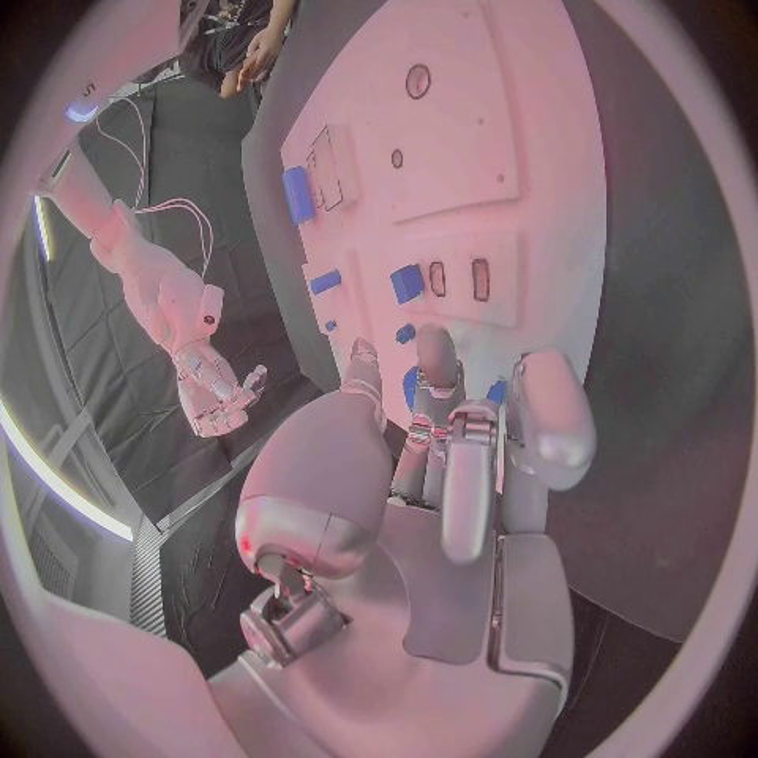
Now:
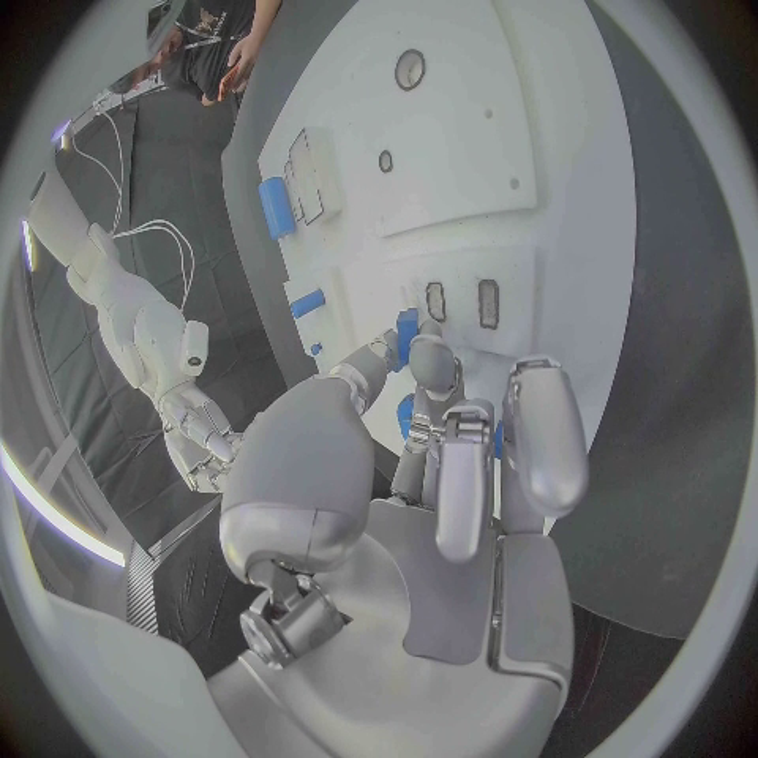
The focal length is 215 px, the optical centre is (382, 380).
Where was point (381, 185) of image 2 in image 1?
[393, 178]
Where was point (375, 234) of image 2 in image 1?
[387, 221]
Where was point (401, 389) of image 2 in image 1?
[407, 360]
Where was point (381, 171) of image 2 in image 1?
[393, 166]
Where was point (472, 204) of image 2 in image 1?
[467, 196]
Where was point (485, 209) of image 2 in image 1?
[477, 199]
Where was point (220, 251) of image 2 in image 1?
[237, 236]
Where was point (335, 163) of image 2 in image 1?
[353, 157]
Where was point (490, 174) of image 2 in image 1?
[481, 171]
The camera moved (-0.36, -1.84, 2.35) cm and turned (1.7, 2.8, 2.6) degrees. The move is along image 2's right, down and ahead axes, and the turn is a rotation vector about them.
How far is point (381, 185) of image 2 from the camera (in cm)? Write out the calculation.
In image 1: (393, 178)
Lens distortion: too large to triangulate
Depth: about 12.7 cm
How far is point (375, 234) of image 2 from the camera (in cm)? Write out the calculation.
In image 1: (387, 221)
Lens distortion: too large to triangulate
Depth: about 15.7 cm
